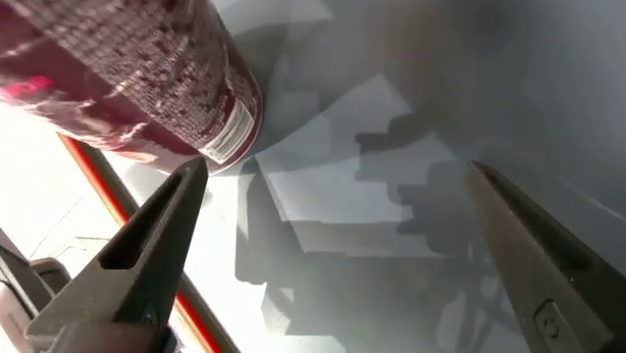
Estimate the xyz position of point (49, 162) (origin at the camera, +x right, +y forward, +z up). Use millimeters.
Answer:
(-142, 179, 7)

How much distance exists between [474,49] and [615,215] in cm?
11.8

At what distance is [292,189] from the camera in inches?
6.95

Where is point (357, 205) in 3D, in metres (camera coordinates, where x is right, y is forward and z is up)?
(0.023, 0.175, -0.015)

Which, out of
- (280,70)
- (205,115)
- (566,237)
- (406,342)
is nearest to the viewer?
(566,237)

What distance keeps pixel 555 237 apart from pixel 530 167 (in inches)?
4.45

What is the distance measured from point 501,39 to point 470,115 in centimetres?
5.3

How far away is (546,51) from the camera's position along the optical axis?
0.194 metres

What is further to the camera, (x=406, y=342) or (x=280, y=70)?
(x=280, y=70)

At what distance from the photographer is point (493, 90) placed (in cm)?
19.0

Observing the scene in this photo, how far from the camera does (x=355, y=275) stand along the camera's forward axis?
16.8 centimetres

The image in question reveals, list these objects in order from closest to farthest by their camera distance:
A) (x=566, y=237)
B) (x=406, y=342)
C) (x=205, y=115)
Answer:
1. (x=566, y=237)
2. (x=205, y=115)
3. (x=406, y=342)

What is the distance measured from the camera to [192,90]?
9.5 centimetres

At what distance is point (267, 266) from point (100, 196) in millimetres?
95

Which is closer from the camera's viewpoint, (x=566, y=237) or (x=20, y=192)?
(x=566, y=237)

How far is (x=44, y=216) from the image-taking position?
17.6 centimetres

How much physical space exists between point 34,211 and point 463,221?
22.8 cm

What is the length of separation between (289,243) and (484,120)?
12.7 centimetres

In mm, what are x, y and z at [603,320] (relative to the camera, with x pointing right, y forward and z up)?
(56, 63, -28)

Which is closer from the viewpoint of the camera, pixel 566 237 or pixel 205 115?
pixel 566 237

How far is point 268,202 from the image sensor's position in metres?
0.175

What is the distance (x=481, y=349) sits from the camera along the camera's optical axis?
0.162 meters

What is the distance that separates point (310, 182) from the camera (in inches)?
6.98
